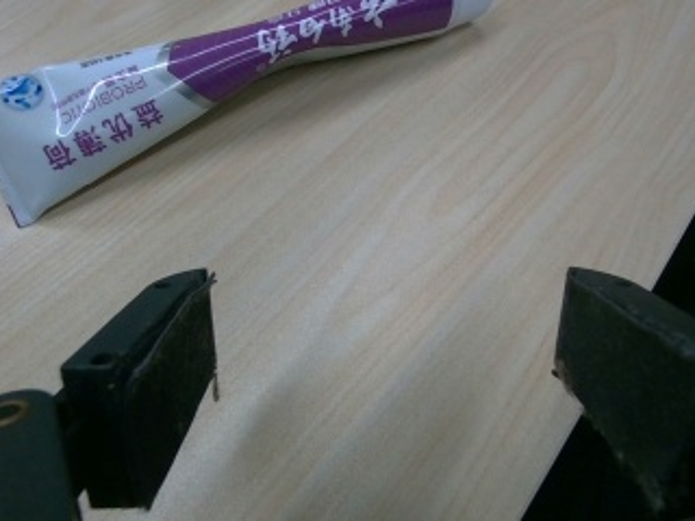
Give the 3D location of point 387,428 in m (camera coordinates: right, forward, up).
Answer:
(0.010, 0.121, -0.043)

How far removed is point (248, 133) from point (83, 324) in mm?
85

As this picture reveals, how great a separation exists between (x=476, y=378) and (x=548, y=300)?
0.110 ft

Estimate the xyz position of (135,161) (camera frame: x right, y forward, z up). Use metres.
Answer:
(-0.075, 0.167, 0.035)

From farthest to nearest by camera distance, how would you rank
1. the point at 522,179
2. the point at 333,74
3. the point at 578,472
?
the point at 333,74, the point at 522,179, the point at 578,472

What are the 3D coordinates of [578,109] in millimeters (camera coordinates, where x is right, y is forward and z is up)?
(88, 178, 57)

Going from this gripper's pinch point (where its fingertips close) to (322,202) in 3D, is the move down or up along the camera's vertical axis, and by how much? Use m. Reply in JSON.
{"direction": "up", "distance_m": 0.027}

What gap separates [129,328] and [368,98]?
0.137 metres

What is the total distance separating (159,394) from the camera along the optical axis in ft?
0.240

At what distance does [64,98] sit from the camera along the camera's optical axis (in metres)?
0.146

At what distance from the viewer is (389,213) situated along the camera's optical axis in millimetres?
154

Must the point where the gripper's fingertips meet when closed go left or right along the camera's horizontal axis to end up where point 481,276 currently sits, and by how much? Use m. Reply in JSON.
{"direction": "right", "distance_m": 0.030}

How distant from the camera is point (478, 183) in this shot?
160 millimetres

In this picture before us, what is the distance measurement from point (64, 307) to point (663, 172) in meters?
0.200

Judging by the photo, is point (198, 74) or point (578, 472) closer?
point (578, 472)

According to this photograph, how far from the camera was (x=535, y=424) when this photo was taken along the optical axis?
0.121 metres

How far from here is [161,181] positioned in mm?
162

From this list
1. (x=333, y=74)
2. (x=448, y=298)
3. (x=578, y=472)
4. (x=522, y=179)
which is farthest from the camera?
(x=333, y=74)

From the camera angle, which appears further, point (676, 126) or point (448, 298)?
point (676, 126)

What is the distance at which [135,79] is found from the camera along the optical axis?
0.488 feet

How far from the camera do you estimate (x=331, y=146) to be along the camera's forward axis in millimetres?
169

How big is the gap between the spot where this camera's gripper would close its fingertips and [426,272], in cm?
3.3

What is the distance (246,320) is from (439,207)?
2.82 inches

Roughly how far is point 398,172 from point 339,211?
2.6cm

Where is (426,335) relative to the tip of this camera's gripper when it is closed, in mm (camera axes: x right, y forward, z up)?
(12, 20, -14)

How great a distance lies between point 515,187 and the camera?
159 millimetres
